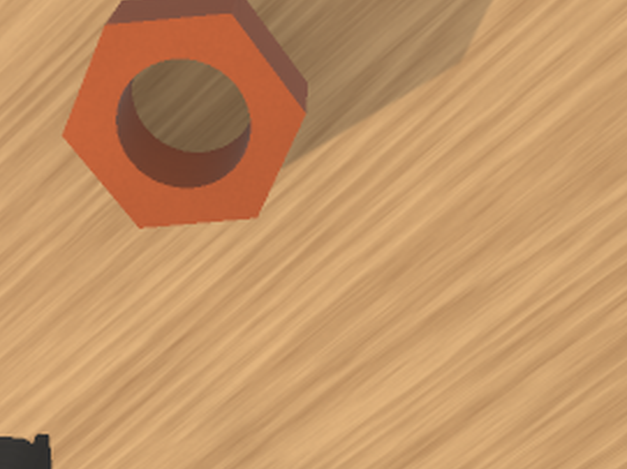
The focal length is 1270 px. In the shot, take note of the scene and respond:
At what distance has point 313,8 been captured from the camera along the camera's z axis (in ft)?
0.663

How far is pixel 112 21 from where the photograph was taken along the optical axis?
0.188 m

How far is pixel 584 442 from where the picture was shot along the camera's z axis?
232mm

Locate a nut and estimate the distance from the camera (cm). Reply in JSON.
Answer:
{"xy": [167, 169], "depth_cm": 20.1}

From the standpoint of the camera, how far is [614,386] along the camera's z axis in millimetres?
228
